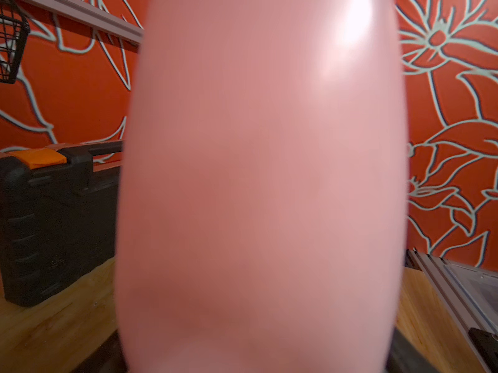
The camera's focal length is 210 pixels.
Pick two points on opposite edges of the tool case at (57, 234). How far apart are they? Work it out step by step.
Real size ≈ 19.1 cm
Endpoints: (46, 147), (65, 287)
Size in the image = sqrt((65 - 46)^2 + (287 - 147)^2) = 141 px
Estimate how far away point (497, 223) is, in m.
0.474
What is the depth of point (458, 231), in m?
0.501
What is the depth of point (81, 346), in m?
0.241
